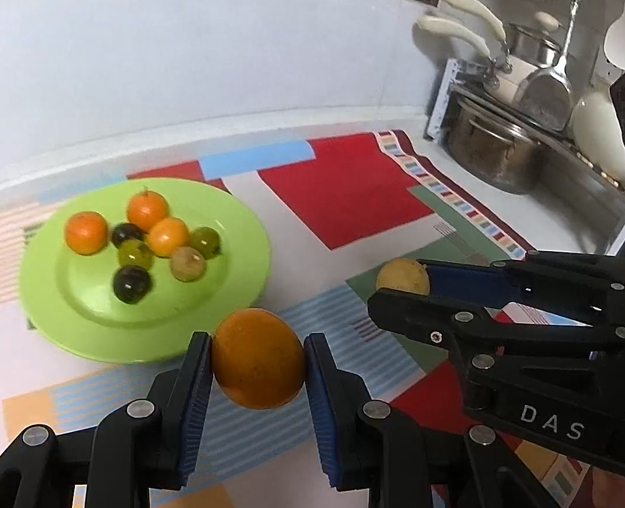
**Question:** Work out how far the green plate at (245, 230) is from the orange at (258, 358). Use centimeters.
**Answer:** around 22.2 cm

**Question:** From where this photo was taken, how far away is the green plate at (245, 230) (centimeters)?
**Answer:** around 31.5 cm

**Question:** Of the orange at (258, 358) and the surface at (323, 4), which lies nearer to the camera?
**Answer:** the orange at (258, 358)

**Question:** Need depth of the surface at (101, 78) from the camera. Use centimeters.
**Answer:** around 27.9 cm

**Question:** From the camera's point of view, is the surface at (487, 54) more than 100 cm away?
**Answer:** no

